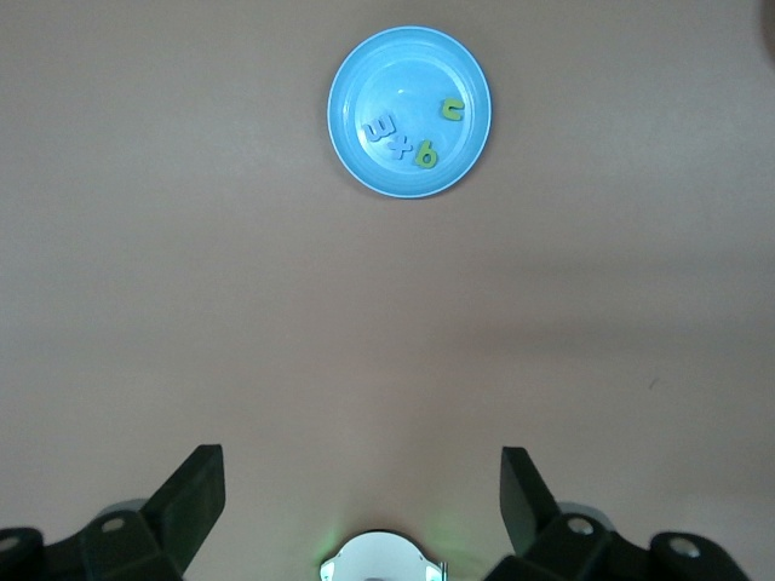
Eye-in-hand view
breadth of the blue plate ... 7.8 inches.
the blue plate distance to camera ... 23.1 inches.
